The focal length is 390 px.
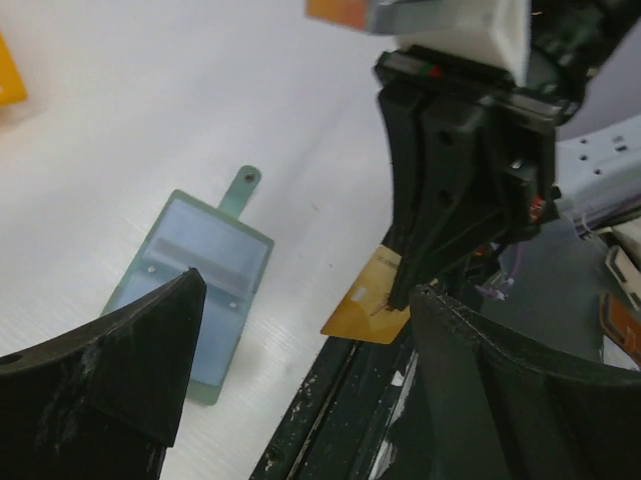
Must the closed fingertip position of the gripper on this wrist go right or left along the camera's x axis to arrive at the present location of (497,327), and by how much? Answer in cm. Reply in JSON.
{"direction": "right", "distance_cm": 5.0}

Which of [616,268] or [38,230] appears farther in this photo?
[616,268]

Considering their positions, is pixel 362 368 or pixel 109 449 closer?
pixel 109 449

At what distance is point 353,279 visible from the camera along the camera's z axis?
419 mm

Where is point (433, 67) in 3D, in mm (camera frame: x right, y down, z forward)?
(44, -72, 157)

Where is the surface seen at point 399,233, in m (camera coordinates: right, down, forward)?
(0.040, -0.006, 0.205)

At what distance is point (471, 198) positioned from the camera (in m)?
0.205

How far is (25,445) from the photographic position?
62mm

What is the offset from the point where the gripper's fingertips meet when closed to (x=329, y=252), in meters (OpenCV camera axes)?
(0.013, -0.011, 0.266)

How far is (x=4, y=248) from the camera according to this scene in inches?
10.72

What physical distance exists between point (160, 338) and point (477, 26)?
0.454ft

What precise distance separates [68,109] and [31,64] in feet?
0.159

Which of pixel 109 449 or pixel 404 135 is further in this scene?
pixel 404 135

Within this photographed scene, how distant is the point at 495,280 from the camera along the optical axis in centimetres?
53.7

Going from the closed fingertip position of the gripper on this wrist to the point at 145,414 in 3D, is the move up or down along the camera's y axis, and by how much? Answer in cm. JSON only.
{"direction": "down", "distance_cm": 2.6}

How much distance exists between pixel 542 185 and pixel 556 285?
511 millimetres

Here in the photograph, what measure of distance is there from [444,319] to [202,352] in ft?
0.813

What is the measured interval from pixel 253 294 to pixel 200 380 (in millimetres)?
86

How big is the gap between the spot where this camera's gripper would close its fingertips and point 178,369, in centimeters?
5.1

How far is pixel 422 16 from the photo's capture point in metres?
0.115

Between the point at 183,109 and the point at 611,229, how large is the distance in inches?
30.00

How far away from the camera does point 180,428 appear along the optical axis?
0.941 feet

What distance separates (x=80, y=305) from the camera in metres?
0.283

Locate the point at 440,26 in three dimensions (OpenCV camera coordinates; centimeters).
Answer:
(3.7, -7.0, 12.4)

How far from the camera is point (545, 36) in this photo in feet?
0.545

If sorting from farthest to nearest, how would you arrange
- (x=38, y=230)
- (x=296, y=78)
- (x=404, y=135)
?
(x=296, y=78) → (x=38, y=230) → (x=404, y=135)

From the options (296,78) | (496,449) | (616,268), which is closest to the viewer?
(496,449)
